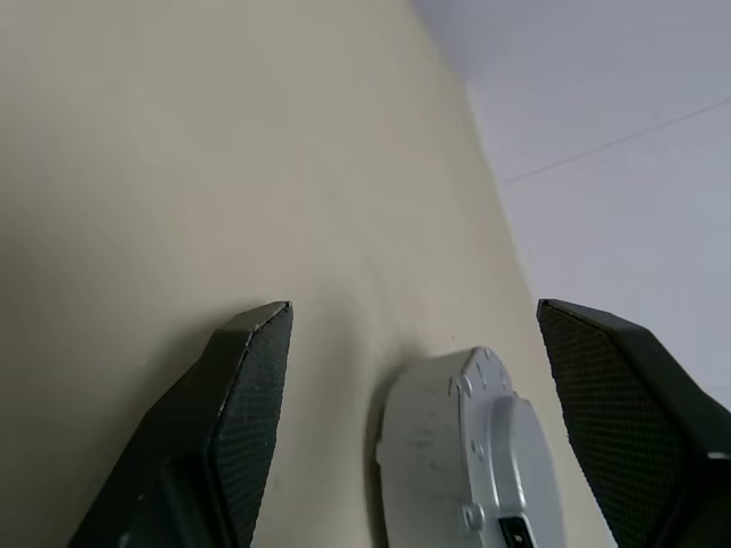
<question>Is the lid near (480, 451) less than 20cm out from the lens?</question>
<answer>Yes.</answer>
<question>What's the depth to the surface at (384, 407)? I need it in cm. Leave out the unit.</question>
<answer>16</answer>
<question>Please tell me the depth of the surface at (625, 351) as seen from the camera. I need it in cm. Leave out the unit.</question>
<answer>7</answer>
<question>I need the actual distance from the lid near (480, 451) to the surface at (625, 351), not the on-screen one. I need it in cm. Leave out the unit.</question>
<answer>7</answer>
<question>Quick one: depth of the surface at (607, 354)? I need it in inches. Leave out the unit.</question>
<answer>3</answer>
